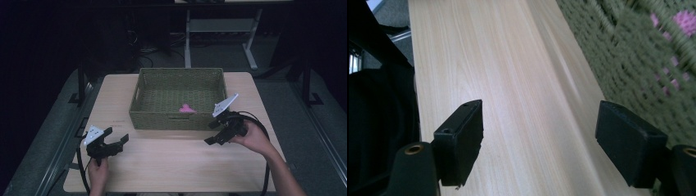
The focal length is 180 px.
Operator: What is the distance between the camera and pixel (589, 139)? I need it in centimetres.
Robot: 20.2 cm
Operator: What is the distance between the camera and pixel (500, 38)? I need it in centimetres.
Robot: 26.8 cm
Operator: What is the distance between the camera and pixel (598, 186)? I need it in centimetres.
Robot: 18.6 cm
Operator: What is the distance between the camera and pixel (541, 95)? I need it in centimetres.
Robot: 22.9 cm
